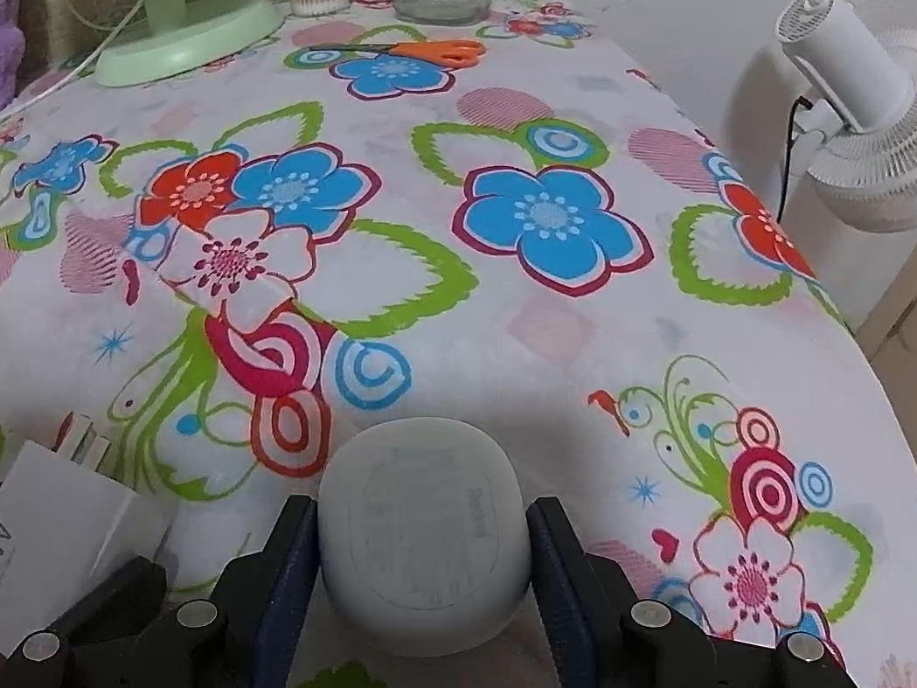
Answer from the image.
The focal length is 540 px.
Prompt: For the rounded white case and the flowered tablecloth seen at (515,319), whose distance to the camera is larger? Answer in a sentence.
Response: The flowered tablecloth, it's more distant.

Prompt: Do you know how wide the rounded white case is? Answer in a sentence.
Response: That'd be about 43 mm.

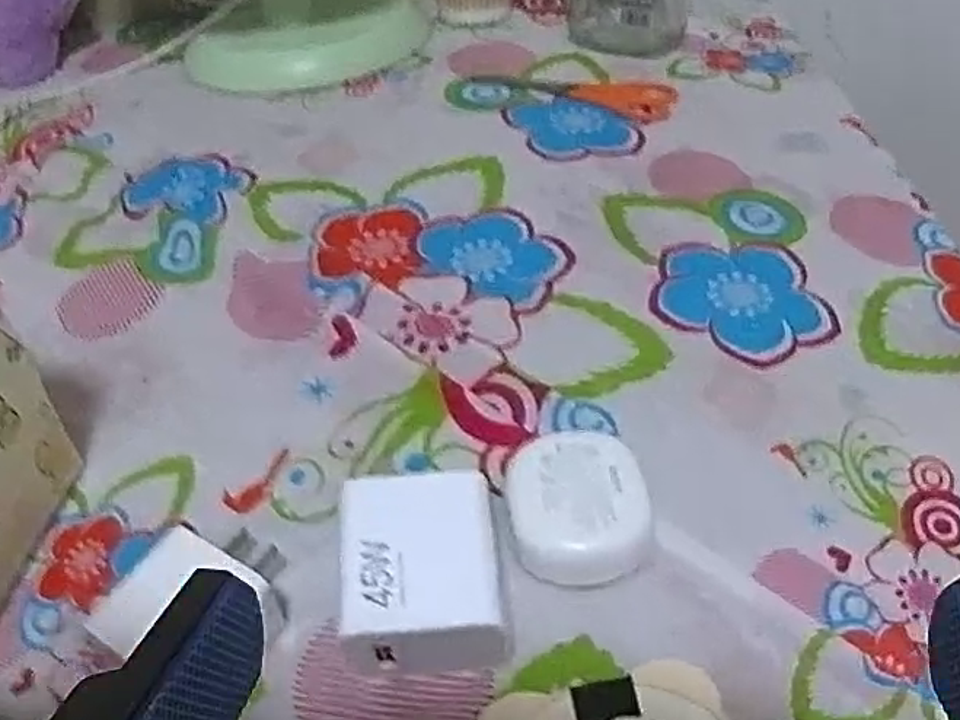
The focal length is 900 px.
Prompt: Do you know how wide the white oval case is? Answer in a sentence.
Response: That'd be about 43 mm.

